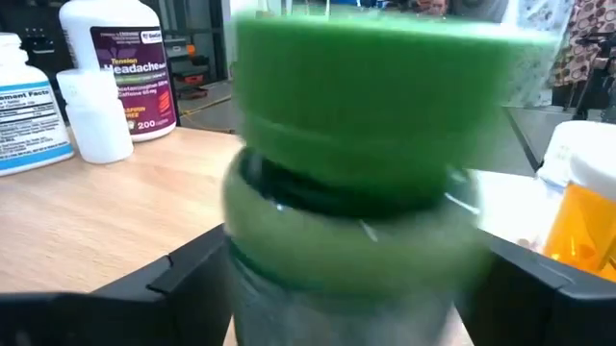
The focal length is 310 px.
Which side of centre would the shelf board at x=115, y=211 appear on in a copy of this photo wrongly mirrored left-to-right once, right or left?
right

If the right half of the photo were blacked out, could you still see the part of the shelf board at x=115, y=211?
yes

